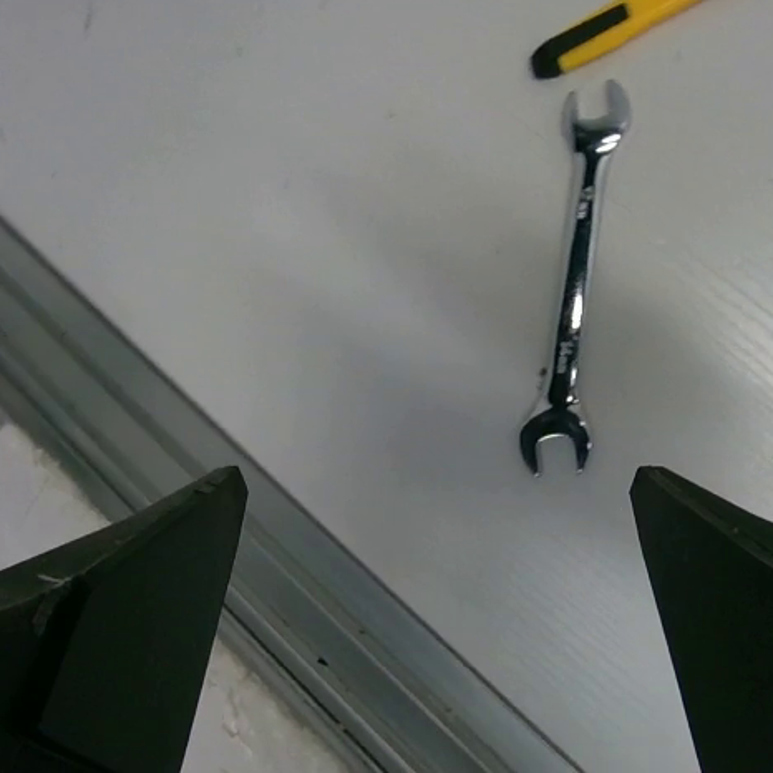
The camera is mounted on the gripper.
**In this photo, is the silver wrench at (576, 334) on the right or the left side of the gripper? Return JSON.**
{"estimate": "right"}

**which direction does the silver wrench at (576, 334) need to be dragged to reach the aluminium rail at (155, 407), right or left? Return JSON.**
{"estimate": "left"}

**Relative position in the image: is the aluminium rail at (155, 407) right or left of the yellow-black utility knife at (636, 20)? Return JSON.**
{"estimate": "left"}

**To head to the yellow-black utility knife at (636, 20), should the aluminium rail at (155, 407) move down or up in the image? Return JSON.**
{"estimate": "up"}

